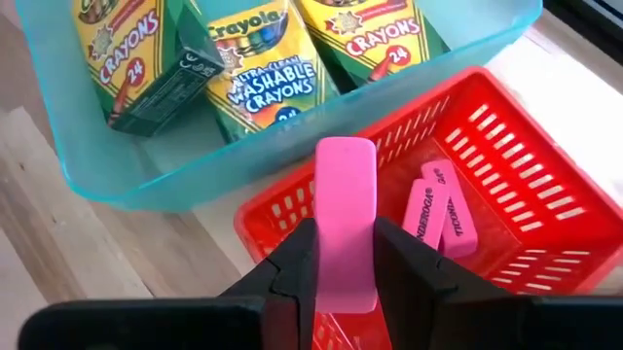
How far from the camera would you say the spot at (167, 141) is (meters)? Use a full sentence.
The range from the camera to the spot at (167, 141) is 0.202 m.
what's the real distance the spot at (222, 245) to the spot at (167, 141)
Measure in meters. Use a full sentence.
The distance separating the spot at (222, 245) and the spot at (167, 141) is roughly 0.077 m.
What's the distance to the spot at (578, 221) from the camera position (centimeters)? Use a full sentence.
The range from the camera to the spot at (578, 221) is 15.7 cm.
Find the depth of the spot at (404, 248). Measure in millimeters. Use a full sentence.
Measured from the camera, the spot at (404, 248) is 79 mm away.
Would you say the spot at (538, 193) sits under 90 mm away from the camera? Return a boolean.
false
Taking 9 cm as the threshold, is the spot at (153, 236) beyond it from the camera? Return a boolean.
true
